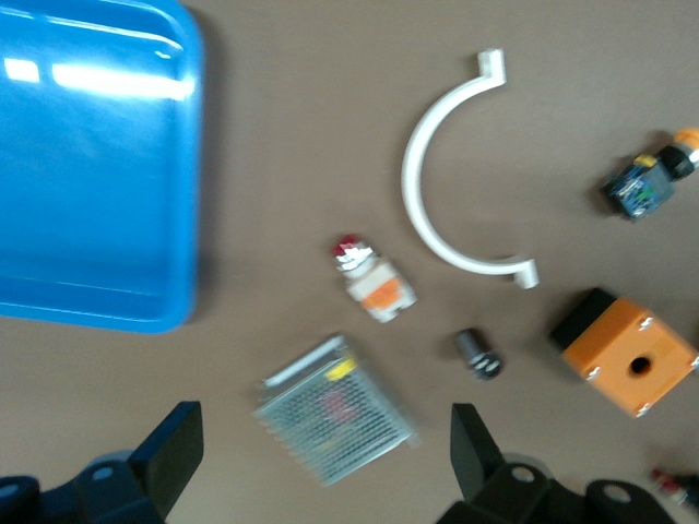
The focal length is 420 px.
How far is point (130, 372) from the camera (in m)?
0.413
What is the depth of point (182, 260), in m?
0.349
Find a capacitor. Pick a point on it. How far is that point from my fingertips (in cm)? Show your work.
Where the fingertips would meet: pixel (326, 426), depth ≈ 16.4 cm
Capacitor: pixel (477, 353), depth ≈ 36.9 cm
Ahead = object depth - fingertip depth = 36.9 - 16.4 = 20.5 cm
Right of the fingertips ≈ 11.9 cm
Down from the fingertips ≈ 1.3 cm
Total distance = √(ahead² + right² + down²) = √(20.5² + 11.9² + 1.3²) = 23.7 cm
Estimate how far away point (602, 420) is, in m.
0.449
